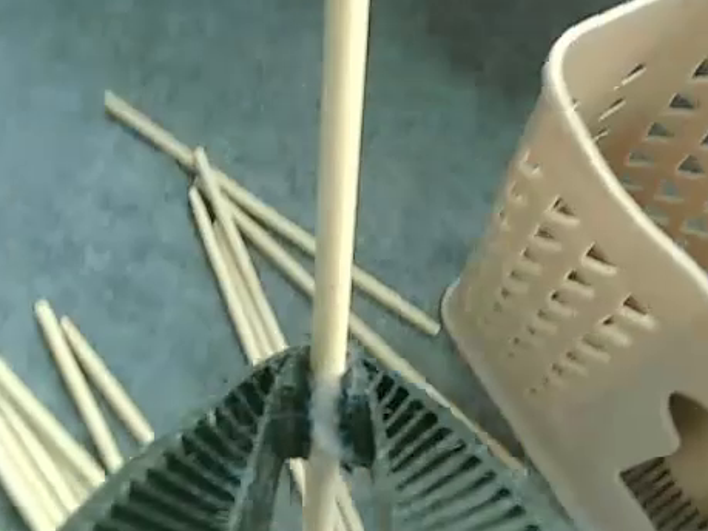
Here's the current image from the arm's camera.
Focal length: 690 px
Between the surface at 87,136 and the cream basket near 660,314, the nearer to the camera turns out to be the cream basket near 660,314.
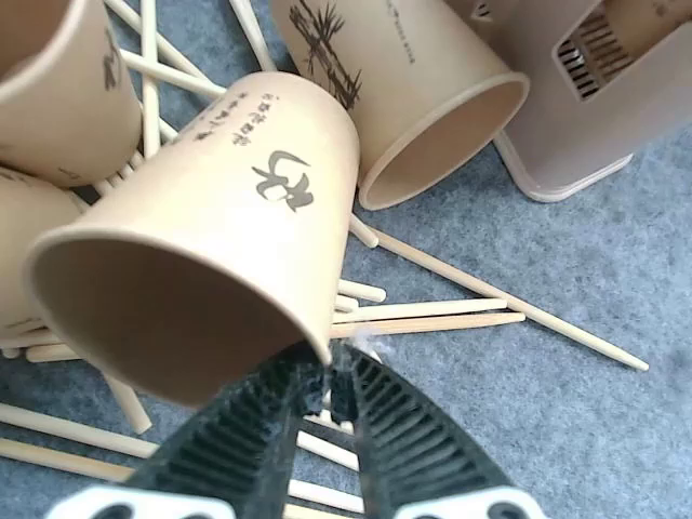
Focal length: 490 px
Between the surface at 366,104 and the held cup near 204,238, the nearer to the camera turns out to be the held cup near 204,238.
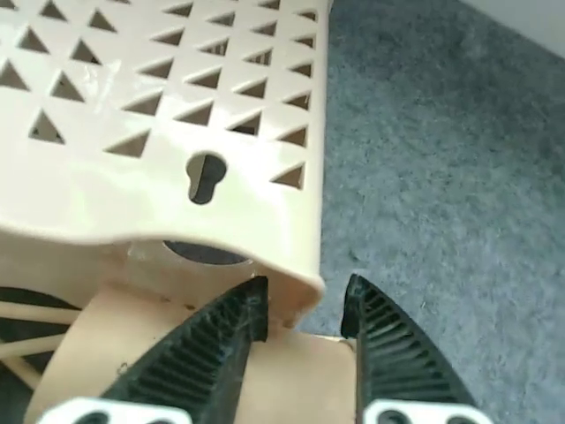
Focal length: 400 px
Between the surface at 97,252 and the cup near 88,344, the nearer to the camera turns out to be the cup near 88,344.
